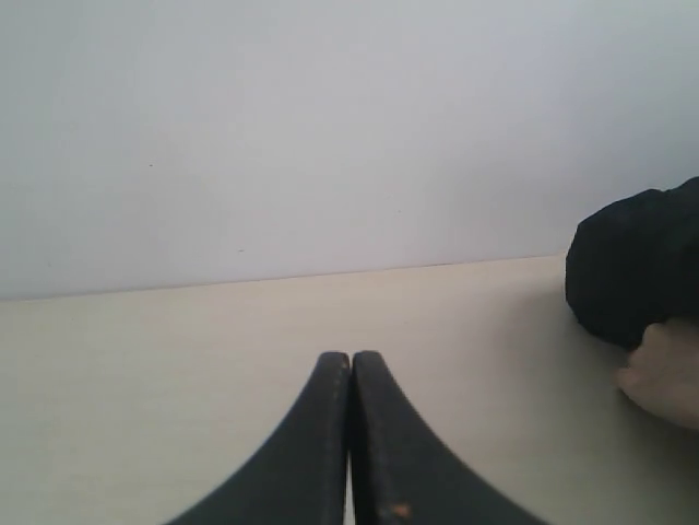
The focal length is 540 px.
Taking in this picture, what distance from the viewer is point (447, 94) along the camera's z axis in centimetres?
64.4

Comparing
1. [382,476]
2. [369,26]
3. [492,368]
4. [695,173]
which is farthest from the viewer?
[695,173]

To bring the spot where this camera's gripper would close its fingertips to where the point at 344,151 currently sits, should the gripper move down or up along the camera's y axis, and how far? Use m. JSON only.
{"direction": "up", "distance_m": 0.144}

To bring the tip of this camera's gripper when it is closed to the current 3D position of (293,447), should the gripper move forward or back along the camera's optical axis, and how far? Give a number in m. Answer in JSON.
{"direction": "back", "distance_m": 0.042}

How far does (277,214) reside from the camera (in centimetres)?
69.1

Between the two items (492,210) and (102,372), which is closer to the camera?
(102,372)

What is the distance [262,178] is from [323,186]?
77 mm

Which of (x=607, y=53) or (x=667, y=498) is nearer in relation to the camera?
(x=667, y=498)

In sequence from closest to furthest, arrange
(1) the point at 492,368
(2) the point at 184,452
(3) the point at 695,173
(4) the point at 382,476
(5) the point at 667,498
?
(4) the point at 382,476, (5) the point at 667,498, (2) the point at 184,452, (1) the point at 492,368, (3) the point at 695,173

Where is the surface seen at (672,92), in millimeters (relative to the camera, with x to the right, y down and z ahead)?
(397, -182, 665)

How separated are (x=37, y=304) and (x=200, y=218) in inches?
8.93

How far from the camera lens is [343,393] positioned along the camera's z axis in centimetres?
9.6

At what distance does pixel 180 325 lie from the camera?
610 mm

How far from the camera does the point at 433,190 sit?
2.272ft

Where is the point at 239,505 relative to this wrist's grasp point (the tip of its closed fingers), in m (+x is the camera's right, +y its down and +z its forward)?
(-0.014, -0.003, -0.057)

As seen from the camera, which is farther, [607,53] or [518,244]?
[518,244]

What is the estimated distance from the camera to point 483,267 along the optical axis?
714 mm

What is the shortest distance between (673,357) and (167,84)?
556 millimetres

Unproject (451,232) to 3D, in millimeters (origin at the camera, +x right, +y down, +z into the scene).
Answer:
(139, -12, 717)

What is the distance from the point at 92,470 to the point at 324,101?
1.442 ft

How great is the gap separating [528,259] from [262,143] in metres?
0.38

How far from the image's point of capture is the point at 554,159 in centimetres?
68.8

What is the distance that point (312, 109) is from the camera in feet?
2.10

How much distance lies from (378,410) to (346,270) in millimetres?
639

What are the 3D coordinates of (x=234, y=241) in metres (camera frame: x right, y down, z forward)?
(-0.147, 0.000, 0.701)

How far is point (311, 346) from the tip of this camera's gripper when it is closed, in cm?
44.3

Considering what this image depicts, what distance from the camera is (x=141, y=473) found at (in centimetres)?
40.8
